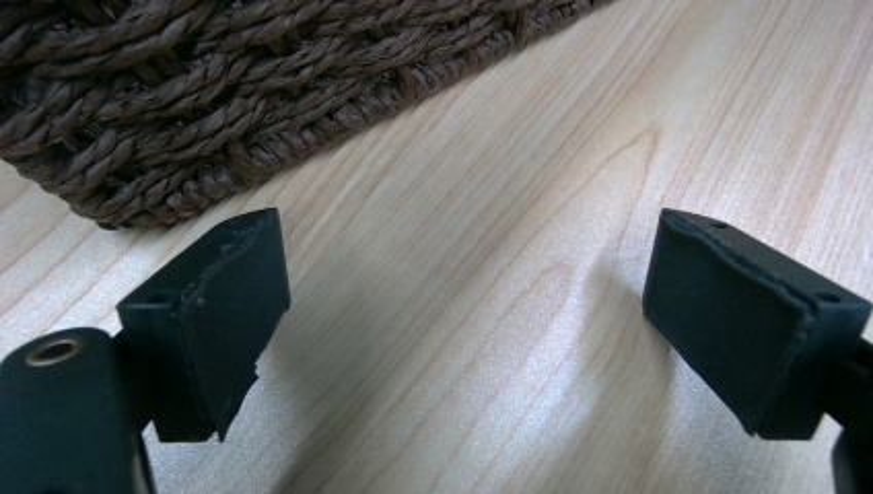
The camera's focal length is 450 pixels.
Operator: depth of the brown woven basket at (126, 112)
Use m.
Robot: 0.082 m.
